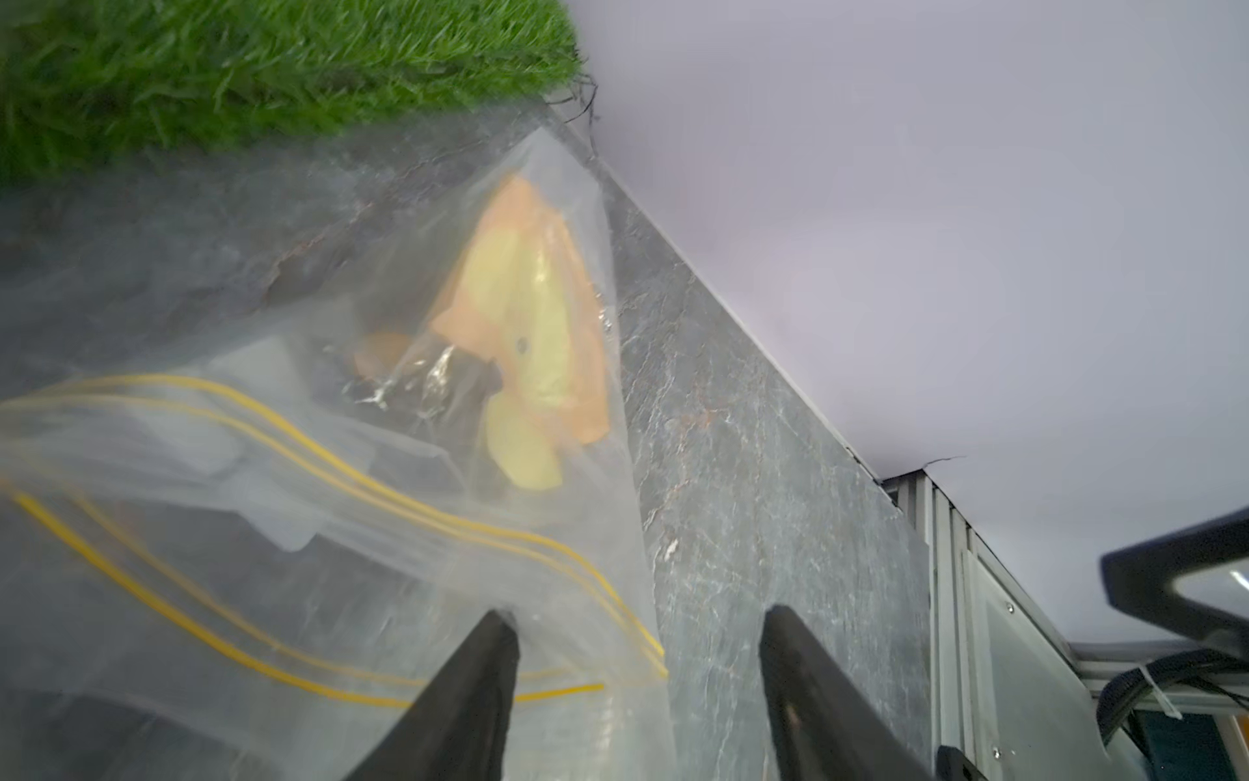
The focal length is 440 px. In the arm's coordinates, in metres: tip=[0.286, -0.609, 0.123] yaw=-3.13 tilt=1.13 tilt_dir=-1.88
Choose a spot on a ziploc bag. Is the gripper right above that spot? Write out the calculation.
Ziploc bag: at (288, 497)
Spot straight below the gripper: (486, 652)
Offset right in the picture ≈ -0.075 m
Offset up in the picture ≈ 0.040 m
Picture right, in the arm's axes = (cos(yaw), sin(yaw)) = (cos(-3.13), sin(-3.13)) = (-1.000, -0.012)
Picture up, in the arm's axes = (-sin(yaw), cos(yaw)) = (0.012, -1.000)
Move = offset right * picture right + offset up * picture up = -0.075 * (-1.000, -0.012) + 0.040 * (0.012, -1.000) = (0.075, -0.039) m
Goal = tip + move = (0.286, -0.609) + (0.075, -0.039) = (0.361, -0.648) m
Length of the move = sqrt(0.075^2 + (-0.039)^2) = 0.085 m
Lined up (within 0.02 m)? 0.085 >= 0.02, so no
